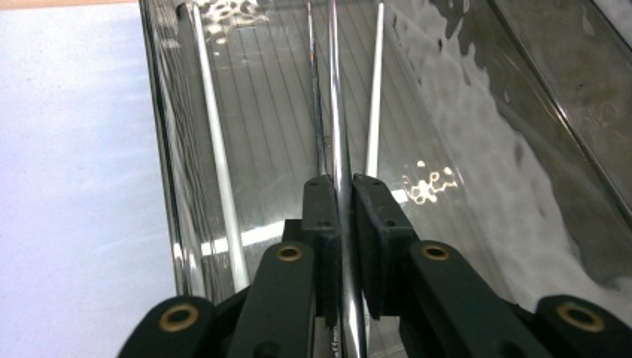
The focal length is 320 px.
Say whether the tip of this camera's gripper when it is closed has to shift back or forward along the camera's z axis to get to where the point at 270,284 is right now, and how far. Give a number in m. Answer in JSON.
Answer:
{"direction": "back", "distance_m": 0.052}

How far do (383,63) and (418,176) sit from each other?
0.280ft

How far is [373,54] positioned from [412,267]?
0.193 m

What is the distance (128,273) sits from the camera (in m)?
0.156

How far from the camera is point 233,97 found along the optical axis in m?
0.200

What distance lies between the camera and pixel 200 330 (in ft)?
0.174

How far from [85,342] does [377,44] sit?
237 mm

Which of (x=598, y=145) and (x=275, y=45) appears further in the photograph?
(x=275, y=45)

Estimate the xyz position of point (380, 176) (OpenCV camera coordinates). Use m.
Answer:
(0.038, -0.002, 0.192)

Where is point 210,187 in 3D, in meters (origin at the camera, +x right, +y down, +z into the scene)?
(-0.057, 0.004, 0.175)

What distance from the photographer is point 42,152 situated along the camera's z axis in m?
0.173

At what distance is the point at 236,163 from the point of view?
0.601 feet

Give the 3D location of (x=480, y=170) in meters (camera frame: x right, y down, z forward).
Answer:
(0.092, -0.005, 0.179)

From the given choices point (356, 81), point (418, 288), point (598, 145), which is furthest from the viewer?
point (356, 81)

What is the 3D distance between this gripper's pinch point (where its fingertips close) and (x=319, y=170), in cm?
7.6

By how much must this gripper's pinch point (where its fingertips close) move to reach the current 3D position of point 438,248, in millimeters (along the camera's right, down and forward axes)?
(18, 8, -42)

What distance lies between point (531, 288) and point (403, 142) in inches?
4.10

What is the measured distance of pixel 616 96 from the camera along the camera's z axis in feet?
0.515

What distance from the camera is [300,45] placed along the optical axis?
0.731 feet

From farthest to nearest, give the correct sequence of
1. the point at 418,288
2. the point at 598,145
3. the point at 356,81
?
the point at 356,81
the point at 598,145
the point at 418,288

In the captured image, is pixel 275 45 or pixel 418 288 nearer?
pixel 418 288

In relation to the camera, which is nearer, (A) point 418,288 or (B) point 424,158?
(A) point 418,288

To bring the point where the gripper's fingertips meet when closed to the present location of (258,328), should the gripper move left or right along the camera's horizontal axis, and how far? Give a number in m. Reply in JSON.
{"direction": "left", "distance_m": 0.019}

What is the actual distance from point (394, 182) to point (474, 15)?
0.314 feet

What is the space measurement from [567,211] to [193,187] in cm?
17.5

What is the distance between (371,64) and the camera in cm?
22.3

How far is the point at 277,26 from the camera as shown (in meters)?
0.227
